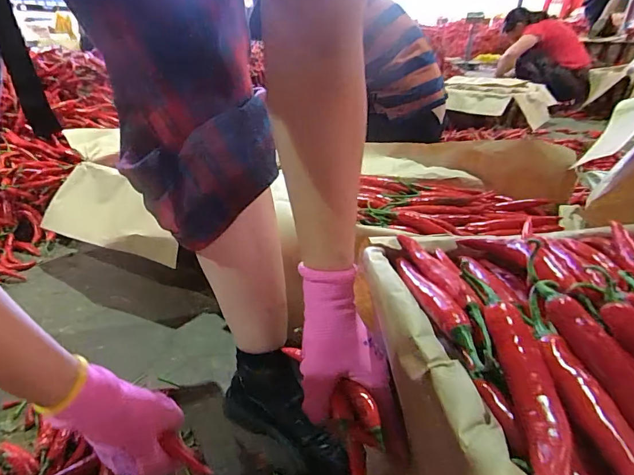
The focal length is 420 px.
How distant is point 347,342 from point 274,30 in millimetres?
258

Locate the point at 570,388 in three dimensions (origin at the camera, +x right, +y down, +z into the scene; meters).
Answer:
(0.135, 0.083, 0.236)

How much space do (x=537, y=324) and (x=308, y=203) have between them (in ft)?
0.638

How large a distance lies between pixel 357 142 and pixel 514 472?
260mm

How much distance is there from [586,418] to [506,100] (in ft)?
8.734

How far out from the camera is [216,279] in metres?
0.517

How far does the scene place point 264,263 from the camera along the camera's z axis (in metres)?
0.498

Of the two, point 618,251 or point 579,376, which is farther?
point 618,251

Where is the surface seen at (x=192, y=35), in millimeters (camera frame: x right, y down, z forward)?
(-120, -190, 401)

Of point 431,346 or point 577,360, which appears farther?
point 431,346

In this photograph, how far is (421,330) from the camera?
0.295 m

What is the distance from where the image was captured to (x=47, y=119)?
1.411 m

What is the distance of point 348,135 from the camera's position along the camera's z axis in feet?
1.180

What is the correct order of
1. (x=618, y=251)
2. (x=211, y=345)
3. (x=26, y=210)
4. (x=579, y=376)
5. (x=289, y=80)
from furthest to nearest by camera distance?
(x=26, y=210) > (x=211, y=345) > (x=618, y=251) > (x=289, y=80) > (x=579, y=376)

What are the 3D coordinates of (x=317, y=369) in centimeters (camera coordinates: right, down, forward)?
(-0.1, 11.7, 35.9)

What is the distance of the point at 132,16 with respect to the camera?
403 millimetres

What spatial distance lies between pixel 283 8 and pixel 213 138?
0.137 meters

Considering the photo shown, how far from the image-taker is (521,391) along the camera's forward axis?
0.777ft

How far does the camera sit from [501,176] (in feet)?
2.920

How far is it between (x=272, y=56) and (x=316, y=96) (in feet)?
0.152

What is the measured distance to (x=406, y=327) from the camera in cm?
29.8

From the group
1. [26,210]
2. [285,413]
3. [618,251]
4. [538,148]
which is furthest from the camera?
[26,210]

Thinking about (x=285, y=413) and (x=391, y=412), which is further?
(x=285, y=413)
